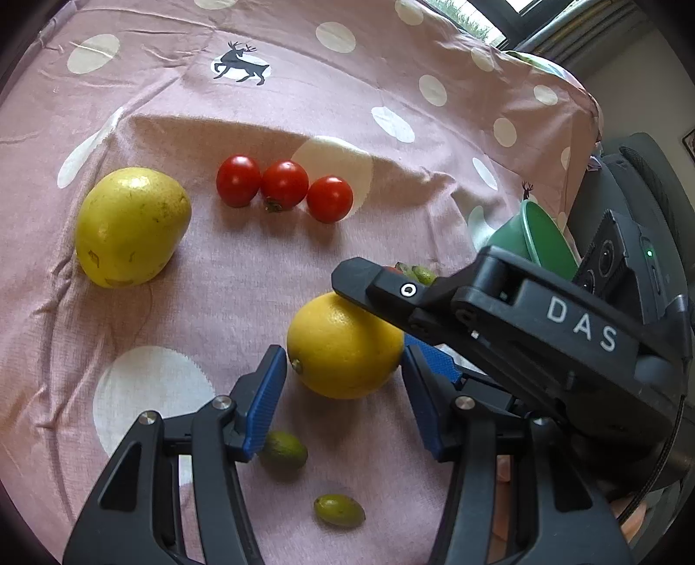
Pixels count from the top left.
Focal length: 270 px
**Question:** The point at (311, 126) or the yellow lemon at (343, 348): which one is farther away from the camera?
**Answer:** the point at (311, 126)

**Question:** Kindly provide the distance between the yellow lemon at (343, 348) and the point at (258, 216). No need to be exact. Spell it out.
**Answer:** ten centimetres

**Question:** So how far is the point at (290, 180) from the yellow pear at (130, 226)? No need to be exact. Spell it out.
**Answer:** ten centimetres

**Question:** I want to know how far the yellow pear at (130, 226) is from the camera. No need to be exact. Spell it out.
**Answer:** seven centimetres

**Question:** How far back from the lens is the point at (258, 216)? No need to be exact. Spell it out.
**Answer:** fifteen centimetres

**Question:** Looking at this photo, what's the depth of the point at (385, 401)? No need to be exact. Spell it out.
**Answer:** fifteen centimetres

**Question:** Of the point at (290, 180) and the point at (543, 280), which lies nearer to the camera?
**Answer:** the point at (543, 280)

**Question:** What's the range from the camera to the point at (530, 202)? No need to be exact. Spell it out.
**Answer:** twenty-two centimetres

